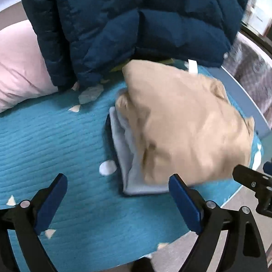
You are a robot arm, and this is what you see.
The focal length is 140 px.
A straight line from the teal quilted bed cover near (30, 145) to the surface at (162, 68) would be 39.9 centimetres long.
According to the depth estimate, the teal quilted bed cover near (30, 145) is 32.8 centimetres from the camera.
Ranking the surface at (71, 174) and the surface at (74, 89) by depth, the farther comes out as the surface at (74, 89).
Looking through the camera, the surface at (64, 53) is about 21.9 centimetres away.
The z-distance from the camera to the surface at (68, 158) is 33.1 centimetres.
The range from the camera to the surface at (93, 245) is 23.6 centimetres.
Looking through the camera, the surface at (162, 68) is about 24.0 centimetres away.
